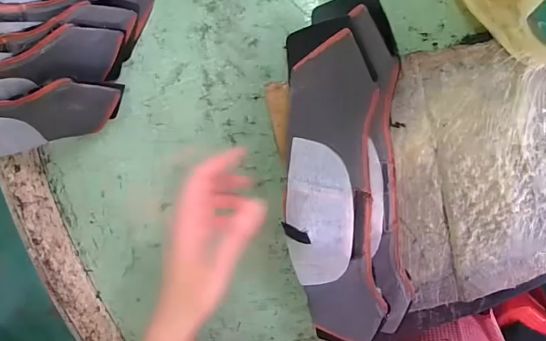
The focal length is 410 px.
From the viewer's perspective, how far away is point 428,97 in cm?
34.0

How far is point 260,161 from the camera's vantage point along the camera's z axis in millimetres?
410

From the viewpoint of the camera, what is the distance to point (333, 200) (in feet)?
1.13

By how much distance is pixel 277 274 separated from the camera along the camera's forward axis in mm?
447

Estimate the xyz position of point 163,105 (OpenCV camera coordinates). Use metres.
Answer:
(-0.113, -0.061, 0.408)

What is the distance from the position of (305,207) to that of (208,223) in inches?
3.43

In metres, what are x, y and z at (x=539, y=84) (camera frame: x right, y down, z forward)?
(0.248, -0.074, 0.321)

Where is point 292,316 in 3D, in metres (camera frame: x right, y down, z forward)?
(0.016, 0.172, 0.464)

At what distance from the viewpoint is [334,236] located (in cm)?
34.9

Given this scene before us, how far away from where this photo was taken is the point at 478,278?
38.5 centimetres

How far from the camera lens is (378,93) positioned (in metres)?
0.34

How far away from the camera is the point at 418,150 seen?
0.35 meters

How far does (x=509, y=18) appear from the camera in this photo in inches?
11.12
